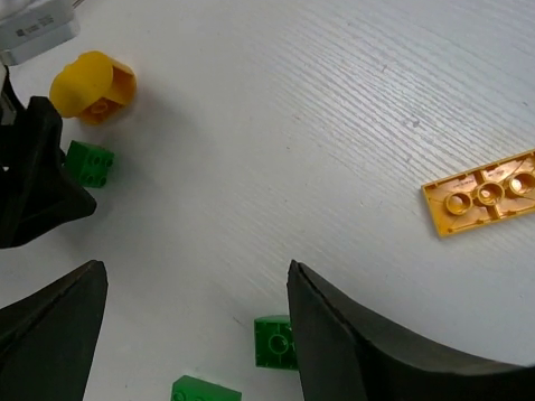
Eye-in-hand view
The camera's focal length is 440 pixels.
Would the green brick located at (x=88, y=162) get closer to the centre if the camera's view shifted left? Format: JSON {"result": "yes"}
Suppose the picture is rotated 270 degrees clockwise. Is the green brick located at (x=88, y=162) then in the top or bottom half? Format: JSON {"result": "bottom"}
